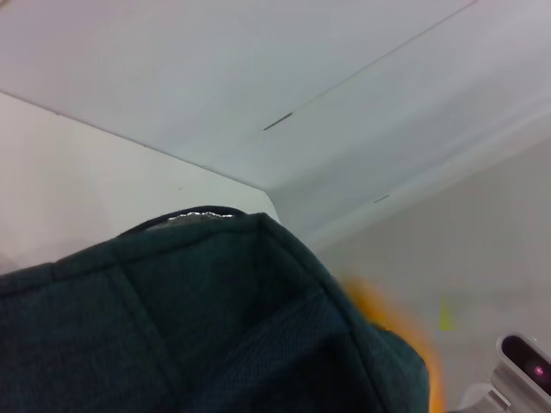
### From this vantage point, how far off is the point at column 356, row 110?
74.6 centimeters.

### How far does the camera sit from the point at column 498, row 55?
75.7 centimeters.

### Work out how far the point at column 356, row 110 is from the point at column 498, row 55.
21.9 centimeters.

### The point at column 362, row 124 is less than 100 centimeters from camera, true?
Yes.

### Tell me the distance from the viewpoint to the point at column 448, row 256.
150.7 centimeters.

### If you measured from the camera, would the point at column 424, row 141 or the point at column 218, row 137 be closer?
The point at column 218, row 137.

